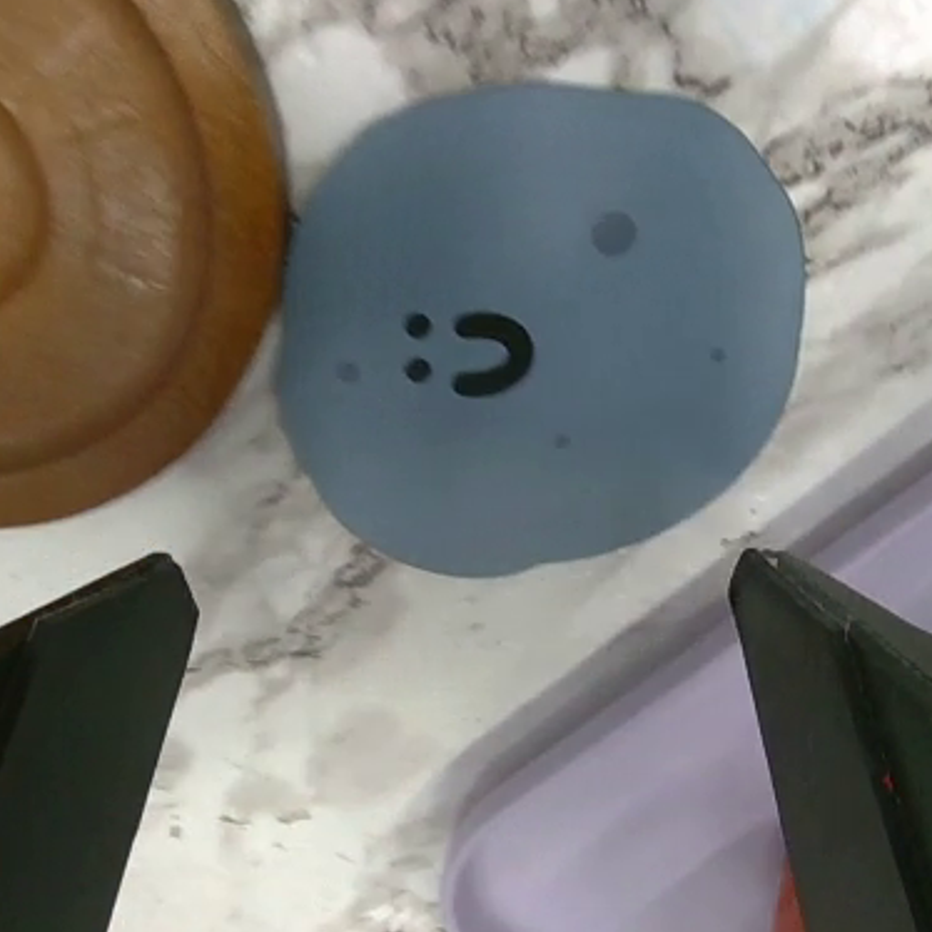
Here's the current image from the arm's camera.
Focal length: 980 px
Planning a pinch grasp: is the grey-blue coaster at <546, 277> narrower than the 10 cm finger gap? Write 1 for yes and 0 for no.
1
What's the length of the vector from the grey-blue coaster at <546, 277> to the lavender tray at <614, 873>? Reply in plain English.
In the real scene, the grey-blue coaster at <546, 277> and the lavender tray at <614, 873> are separated by 0.133 m, point to point.
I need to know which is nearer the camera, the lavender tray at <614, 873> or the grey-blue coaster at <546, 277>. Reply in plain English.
Looking at the lavender tray at <614, 873> and the grey-blue coaster at <546, 277>, the camera sits closer to the grey-blue coaster.
